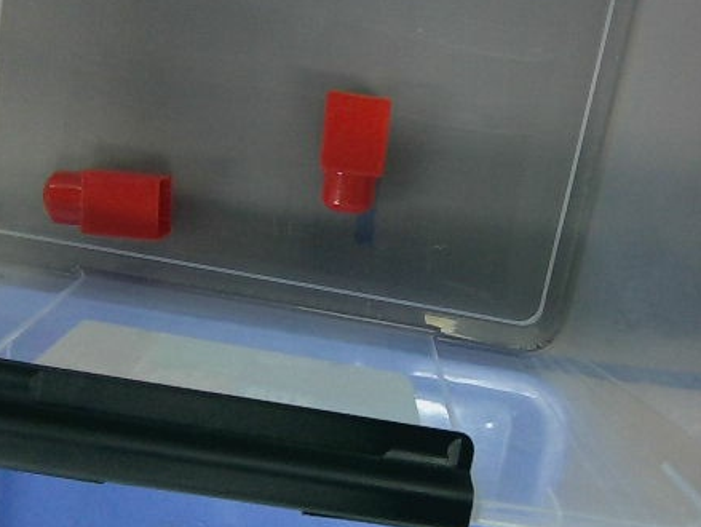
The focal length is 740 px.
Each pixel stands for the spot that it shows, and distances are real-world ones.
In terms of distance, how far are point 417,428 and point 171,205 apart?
206 mm

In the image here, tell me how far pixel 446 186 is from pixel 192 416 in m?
0.207

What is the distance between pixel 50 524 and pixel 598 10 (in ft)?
1.355

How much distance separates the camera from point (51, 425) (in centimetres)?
23.9

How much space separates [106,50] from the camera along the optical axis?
1.261 feet

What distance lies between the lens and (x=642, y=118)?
0.390m

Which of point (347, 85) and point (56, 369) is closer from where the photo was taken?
point (56, 369)

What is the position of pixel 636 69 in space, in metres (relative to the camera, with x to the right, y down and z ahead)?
(0.152, -0.103, 0.390)

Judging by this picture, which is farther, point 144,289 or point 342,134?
point 144,289

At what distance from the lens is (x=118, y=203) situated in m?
0.360

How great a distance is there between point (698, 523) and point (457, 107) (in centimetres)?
23.4

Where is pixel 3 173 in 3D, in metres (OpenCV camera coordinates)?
(-0.179, -0.047, 0.392)

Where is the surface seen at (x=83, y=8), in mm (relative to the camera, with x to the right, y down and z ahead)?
(-134, -128, 381)

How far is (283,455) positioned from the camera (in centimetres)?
24.2

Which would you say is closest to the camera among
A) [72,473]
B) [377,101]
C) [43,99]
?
[72,473]

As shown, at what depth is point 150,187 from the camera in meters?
0.359

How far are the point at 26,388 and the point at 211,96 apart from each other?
196 mm

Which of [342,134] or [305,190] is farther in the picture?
[305,190]

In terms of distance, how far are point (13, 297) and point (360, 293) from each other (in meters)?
0.174

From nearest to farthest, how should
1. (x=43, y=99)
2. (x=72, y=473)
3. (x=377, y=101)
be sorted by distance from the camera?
(x=72, y=473), (x=377, y=101), (x=43, y=99)

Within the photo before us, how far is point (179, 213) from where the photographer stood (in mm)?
397

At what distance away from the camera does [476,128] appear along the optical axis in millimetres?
395

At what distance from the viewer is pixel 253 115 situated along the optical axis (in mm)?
391
